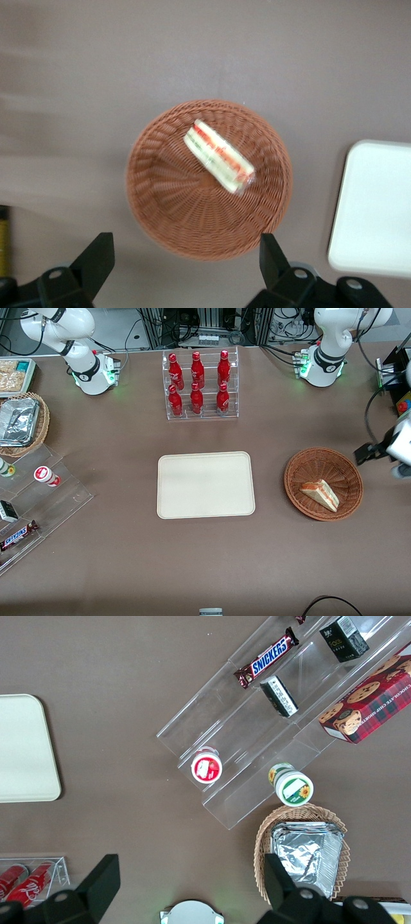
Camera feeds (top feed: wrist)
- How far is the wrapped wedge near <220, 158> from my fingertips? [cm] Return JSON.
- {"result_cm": 22.9}
